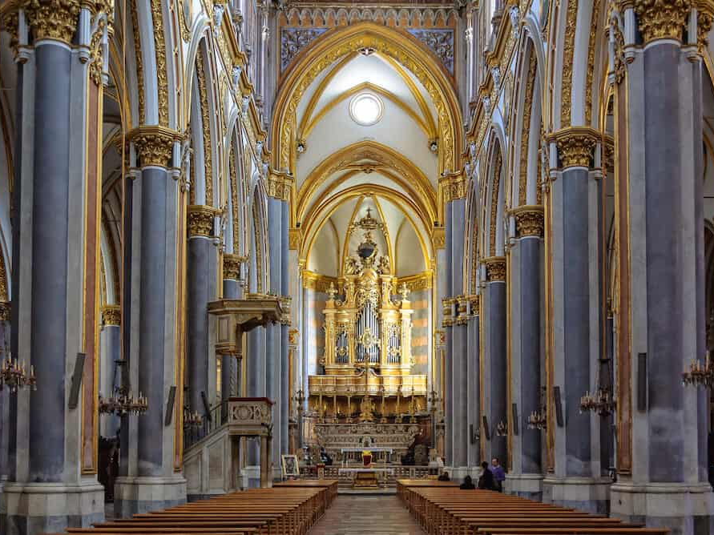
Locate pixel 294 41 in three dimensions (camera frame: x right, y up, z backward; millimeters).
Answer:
(-2060, 7461, -35927)

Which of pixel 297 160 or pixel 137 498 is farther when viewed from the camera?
pixel 297 160

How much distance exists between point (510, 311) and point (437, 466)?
17.7m

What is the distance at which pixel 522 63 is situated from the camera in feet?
74.2

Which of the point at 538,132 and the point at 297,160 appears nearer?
the point at 538,132

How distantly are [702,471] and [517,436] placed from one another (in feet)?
35.4

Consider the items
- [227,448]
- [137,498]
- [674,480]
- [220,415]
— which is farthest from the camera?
[220,415]

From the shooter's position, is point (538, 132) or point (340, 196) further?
point (340, 196)

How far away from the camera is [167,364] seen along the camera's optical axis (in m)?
18.1

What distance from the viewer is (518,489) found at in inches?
897

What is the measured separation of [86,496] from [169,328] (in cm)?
622

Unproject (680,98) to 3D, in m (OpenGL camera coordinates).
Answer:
(3.84, 2.00, -12.89)

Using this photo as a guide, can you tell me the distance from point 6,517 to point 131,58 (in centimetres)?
888

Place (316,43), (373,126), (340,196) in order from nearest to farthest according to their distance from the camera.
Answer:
(316,43) → (373,126) → (340,196)

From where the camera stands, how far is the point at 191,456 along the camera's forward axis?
21.4 m

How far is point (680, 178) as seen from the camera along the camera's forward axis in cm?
1282

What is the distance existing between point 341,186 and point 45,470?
129 ft

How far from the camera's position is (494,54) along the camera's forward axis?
2669 centimetres

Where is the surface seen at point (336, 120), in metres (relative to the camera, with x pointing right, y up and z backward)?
(-0.79, 5.82, -43.10)

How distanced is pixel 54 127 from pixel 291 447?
32.7 meters

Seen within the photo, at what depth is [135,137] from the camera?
18.4 metres

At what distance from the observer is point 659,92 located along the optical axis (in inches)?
508

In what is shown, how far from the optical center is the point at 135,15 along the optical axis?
1766 cm
